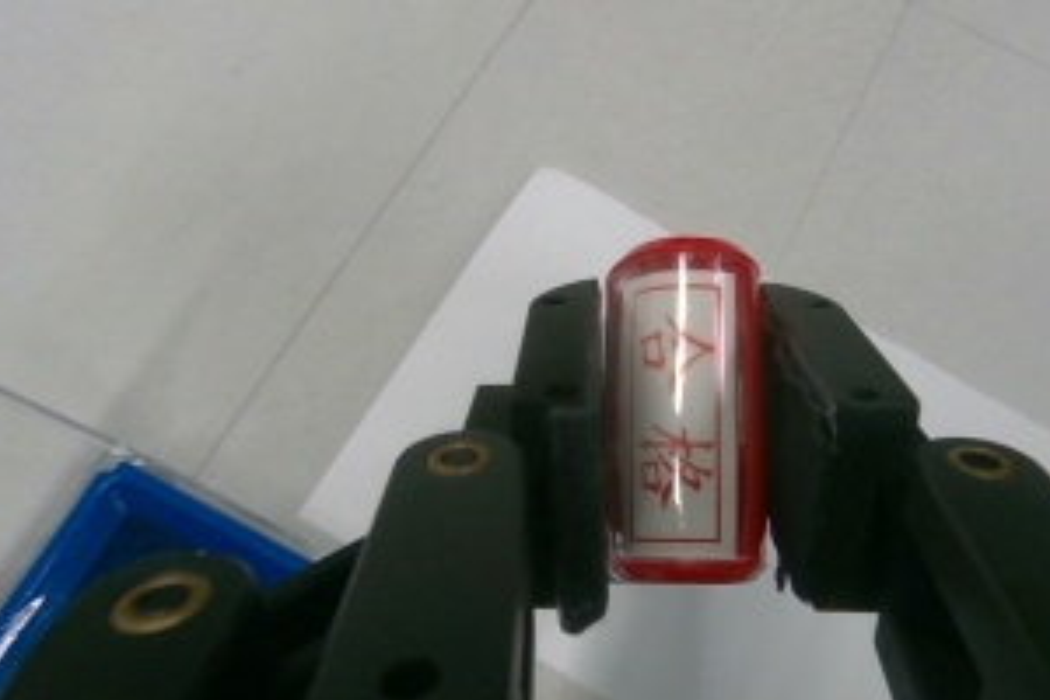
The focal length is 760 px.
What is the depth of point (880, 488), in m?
0.084
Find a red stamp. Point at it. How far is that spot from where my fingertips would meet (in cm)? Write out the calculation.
Where the fingertips would meet: at (660, 387), depth: about 10.8 cm
Red stamp: at (684, 411), depth: about 10.2 cm
Forward = object depth - fingertip depth = 10.2 - 10.8 = -0.6 cm
Right of the fingertips: about 0.3 cm
Down from the fingertips: about 0.3 cm
Distance = sqrt(forward^2 + right^2 + down^2) = sqrt((-0.6)^2 + 0.3^2 + 0.3^2) = 0.7 cm
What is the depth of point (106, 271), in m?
0.175
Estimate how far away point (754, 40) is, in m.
0.207
